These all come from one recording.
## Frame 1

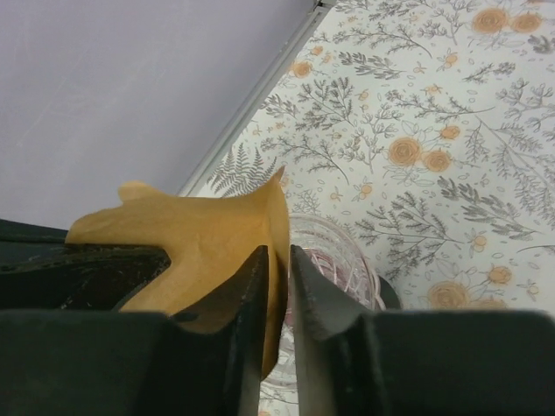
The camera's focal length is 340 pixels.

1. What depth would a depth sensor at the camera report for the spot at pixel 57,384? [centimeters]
3.0 cm
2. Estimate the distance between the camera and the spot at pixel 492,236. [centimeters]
35.2 cm
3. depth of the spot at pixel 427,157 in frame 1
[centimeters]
41.1 cm
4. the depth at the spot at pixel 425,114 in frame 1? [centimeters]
42.8 cm
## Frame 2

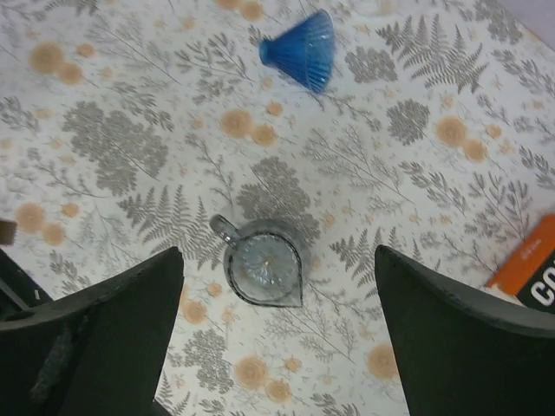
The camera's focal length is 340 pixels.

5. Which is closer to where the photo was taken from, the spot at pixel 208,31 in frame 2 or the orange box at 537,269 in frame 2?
the orange box at 537,269 in frame 2
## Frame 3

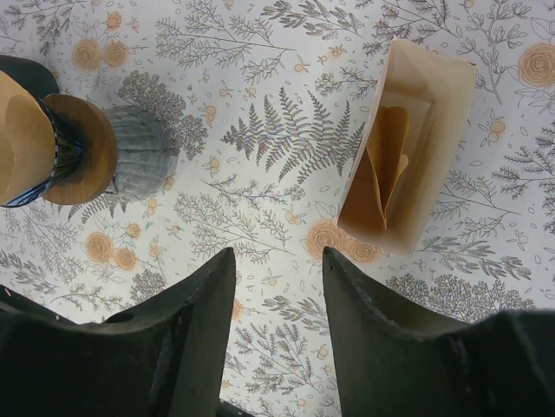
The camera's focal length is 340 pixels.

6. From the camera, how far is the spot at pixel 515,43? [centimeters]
31.8 cm
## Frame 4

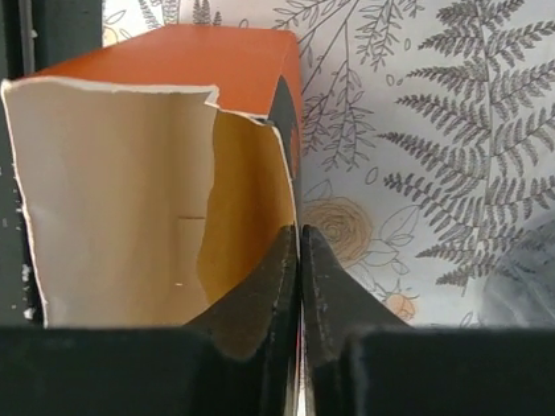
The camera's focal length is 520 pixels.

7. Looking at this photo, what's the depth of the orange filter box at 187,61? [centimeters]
15.7 cm
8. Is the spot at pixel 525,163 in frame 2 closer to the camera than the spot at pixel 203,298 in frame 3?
no
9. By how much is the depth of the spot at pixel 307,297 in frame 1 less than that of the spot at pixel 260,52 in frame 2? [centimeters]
36.1 cm
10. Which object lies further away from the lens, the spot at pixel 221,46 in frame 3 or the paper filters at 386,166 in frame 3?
the spot at pixel 221,46 in frame 3
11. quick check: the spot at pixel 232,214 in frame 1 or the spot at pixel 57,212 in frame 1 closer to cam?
the spot at pixel 232,214 in frame 1
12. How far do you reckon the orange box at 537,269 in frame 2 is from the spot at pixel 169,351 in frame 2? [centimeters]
45.7 cm
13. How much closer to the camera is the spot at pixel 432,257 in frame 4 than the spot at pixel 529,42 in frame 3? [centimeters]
5.5 cm
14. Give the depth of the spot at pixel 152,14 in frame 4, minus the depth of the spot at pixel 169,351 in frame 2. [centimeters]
-21.6 cm
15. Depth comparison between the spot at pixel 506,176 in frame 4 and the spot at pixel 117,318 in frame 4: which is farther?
the spot at pixel 506,176 in frame 4
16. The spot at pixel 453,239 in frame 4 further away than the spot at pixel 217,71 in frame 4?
yes
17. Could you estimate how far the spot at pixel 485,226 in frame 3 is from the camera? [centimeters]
33.9 cm
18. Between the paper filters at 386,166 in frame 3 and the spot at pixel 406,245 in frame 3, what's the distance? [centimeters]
7.7 cm
